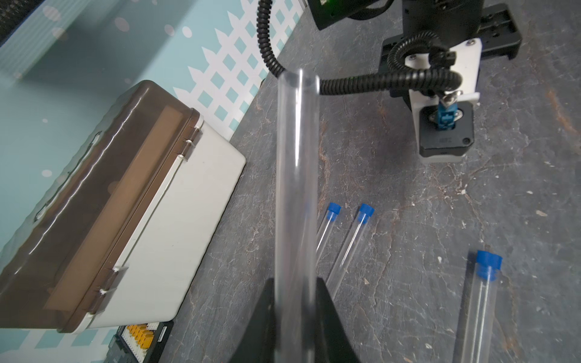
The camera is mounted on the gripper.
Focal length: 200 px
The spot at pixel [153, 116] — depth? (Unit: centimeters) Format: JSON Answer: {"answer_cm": 30.3}
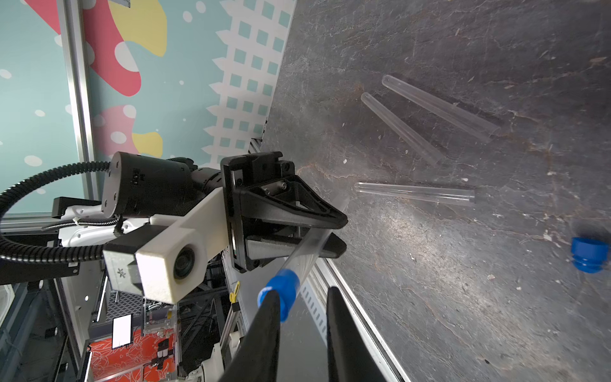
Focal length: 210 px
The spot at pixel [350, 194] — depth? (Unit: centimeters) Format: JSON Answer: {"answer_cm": 35.1}
